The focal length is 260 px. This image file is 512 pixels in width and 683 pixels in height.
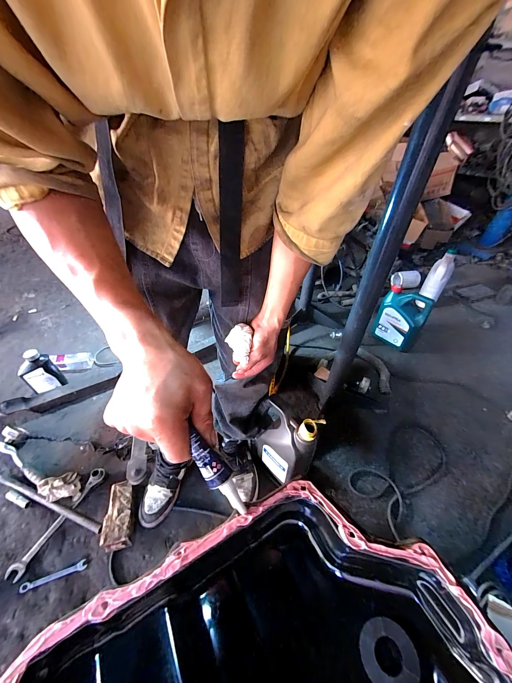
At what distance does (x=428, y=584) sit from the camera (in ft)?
0.743

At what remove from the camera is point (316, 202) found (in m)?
0.287

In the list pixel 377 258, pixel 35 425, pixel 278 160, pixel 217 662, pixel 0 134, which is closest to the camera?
pixel 0 134

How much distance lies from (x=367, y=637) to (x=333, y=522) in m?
0.093

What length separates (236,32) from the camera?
0.158m

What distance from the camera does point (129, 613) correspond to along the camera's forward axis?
0.796ft

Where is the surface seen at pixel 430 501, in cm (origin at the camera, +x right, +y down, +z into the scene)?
(55.7, 51.2, 82.4)

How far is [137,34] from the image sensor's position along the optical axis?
0.169 m

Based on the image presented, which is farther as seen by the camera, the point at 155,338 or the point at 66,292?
the point at 66,292

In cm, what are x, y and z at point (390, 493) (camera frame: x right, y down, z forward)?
(43.5, 49.0, 82.8)

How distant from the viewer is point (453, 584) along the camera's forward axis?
210 mm

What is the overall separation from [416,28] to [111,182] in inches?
13.55

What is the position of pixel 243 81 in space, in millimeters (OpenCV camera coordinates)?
(-9, -188, 186)

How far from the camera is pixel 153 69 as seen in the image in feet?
0.625

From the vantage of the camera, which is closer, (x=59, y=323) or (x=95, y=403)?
(x=95, y=403)

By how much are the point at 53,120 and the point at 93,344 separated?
51.46 inches

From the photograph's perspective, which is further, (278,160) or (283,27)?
(278,160)

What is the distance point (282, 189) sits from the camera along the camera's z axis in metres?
0.333

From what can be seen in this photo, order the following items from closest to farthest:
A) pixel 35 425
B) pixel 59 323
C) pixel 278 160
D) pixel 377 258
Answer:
pixel 278 160 → pixel 377 258 → pixel 35 425 → pixel 59 323

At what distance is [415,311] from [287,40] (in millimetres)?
1357

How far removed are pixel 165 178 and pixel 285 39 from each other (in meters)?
0.221

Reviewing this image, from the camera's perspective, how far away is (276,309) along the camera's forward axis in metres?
0.450

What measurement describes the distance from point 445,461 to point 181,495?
0.918 meters
